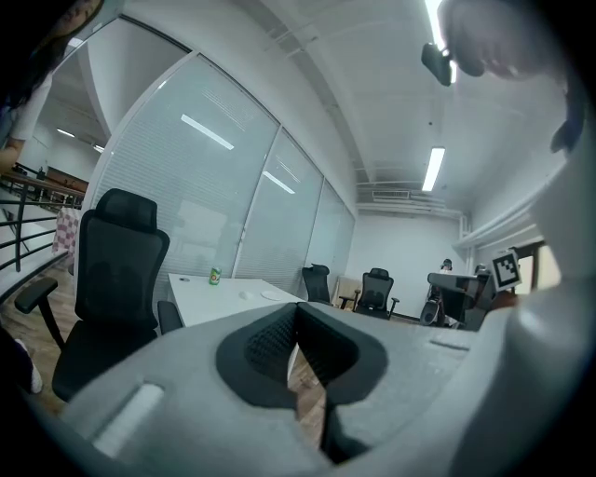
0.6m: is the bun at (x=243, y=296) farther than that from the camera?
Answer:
yes
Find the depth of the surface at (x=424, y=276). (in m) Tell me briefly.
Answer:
Roughly 2.92m.
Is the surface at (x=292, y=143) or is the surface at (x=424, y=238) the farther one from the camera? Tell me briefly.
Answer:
The surface at (x=424, y=238) is farther.
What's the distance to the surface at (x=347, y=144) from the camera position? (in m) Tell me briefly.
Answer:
2.72m.
